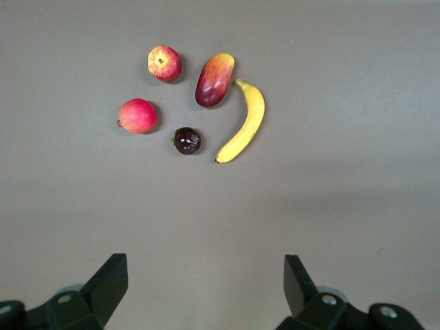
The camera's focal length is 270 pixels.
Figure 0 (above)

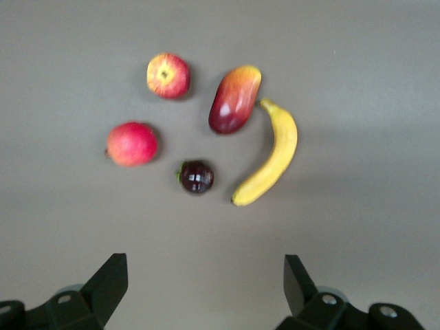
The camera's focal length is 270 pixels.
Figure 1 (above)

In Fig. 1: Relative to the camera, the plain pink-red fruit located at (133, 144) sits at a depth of 42 centimeters.
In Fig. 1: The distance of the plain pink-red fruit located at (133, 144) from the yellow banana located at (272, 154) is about 23 centimeters.
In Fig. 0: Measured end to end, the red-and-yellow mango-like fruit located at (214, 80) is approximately 12 centimeters.
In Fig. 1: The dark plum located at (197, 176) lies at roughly 44 centimeters from the camera.
